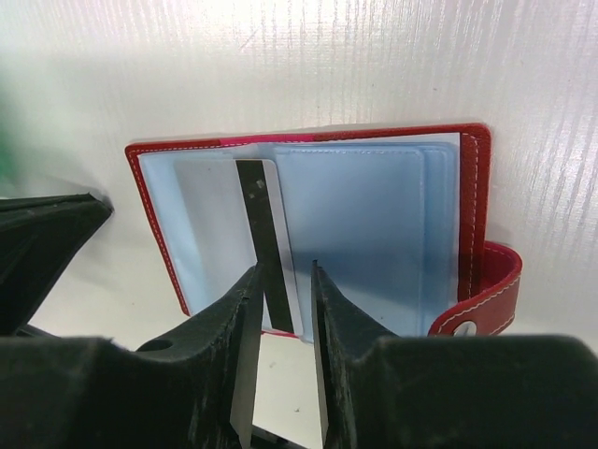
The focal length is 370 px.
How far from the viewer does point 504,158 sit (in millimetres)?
113

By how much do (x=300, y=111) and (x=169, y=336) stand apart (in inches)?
3.55

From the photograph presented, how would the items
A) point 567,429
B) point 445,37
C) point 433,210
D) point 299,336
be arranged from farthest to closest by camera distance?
point 299,336 > point 433,210 > point 445,37 > point 567,429

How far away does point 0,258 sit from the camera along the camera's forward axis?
16.9 centimetres

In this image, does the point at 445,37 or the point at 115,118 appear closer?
the point at 445,37

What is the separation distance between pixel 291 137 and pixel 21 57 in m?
0.154

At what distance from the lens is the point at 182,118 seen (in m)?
0.159

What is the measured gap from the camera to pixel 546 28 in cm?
9.6

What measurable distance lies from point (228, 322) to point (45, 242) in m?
0.147

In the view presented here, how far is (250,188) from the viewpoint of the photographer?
154mm

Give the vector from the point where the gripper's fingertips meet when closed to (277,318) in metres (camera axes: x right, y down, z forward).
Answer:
(-0.006, 0.026, 0.033)

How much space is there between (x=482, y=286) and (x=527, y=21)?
0.272 ft

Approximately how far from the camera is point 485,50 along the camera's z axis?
0.338 ft

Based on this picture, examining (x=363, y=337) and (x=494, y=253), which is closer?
(x=363, y=337)

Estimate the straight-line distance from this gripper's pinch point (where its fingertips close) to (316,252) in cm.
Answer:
1.6

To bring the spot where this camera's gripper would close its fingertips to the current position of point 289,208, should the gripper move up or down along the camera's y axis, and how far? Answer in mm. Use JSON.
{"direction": "up", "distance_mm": 27}

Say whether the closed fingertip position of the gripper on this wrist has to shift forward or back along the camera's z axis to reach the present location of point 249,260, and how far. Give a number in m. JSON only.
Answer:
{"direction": "forward", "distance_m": 0.023}

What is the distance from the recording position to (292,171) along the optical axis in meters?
0.142

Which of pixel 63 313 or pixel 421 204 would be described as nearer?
pixel 421 204

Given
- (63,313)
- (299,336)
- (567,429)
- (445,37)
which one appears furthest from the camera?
(63,313)

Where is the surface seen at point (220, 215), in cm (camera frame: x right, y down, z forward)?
(-3.7, -0.5, 16.7)

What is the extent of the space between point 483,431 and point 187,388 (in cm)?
3.9

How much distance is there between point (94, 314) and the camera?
0.277 metres

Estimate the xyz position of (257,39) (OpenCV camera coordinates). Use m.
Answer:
(-0.016, -0.066, 0.130)

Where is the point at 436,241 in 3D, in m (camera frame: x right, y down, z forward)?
(0.048, 0.005, 0.131)

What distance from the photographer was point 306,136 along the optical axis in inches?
5.39

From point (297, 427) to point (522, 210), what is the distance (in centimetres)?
18.9
